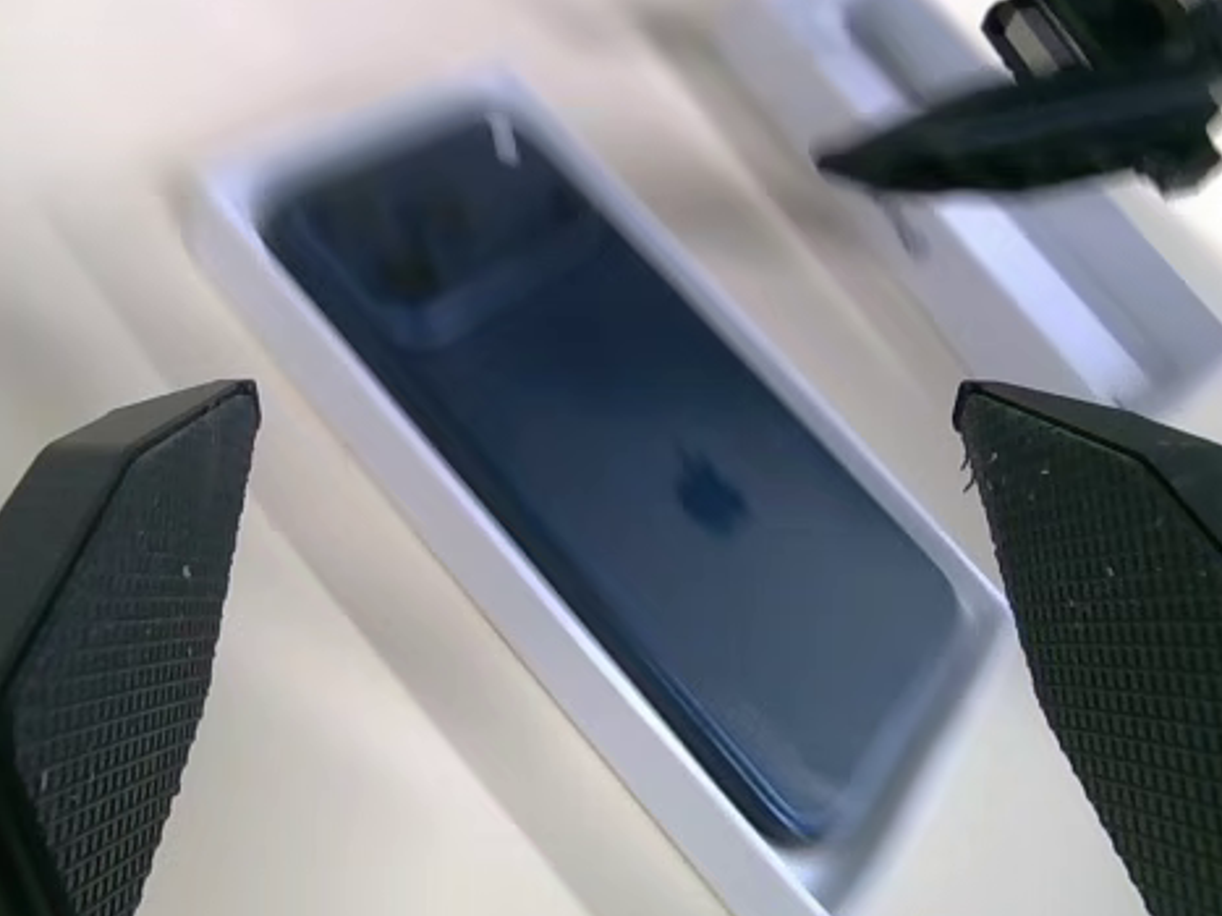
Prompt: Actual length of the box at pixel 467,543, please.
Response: roughly 176 mm

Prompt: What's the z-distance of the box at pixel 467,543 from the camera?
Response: roughly 185 mm

